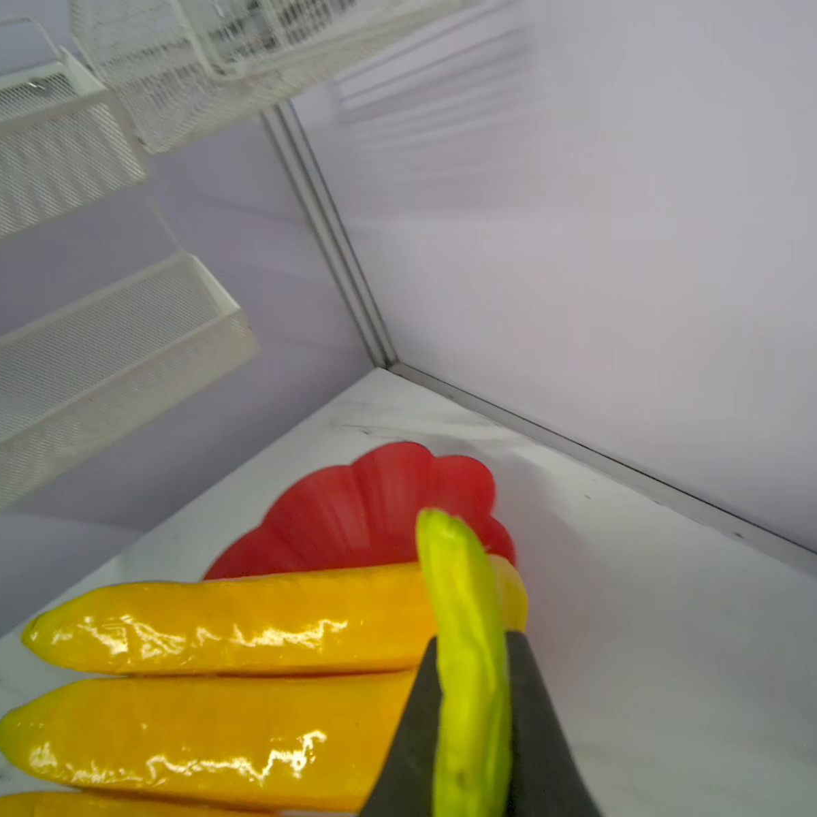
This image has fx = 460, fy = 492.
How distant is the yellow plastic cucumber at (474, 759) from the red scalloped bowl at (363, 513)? A string stretched from the red scalloped bowl at (363, 513) to the yellow plastic cucumber at (474, 759) would measure 0.370 m.
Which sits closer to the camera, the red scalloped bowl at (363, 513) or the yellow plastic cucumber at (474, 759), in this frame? Of the red scalloped bowl at (363, 513) and the yellow plastic cucumber at (474, 759), the camera is closer to the yellow plastic cucumber.
